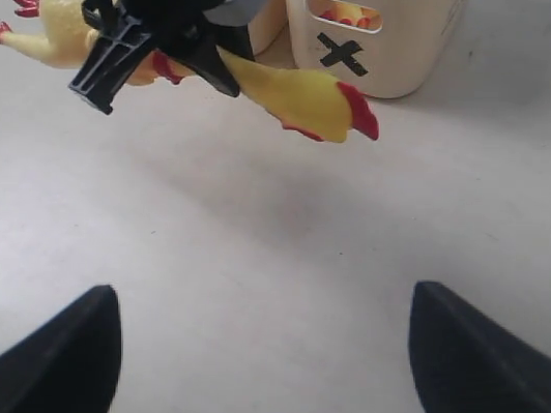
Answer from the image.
The surface at 57,98 lies at roughly 591 mm from the camera.
The distance of the surface at 57,98 from the surface at 263,244 is about 318 mm.
Between the surface at 503,412 and the surface at 501,286, the nearer to the camera turns out to be the surface at 503,412.
Straight-line distance, the surface at 501,286 to the surface at 503,412: 384 mm.
The distance of the surface at 323,199 from the surface at 210,376 is about 189 mm.
The distance between the camera and the surface at 175,174 comes out to 518 mm.
